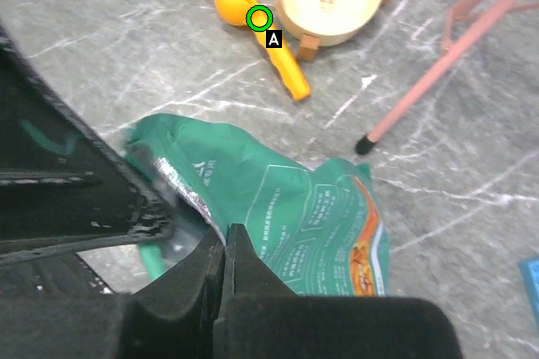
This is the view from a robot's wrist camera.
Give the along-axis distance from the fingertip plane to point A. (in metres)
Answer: 0.361
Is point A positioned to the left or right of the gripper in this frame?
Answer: right
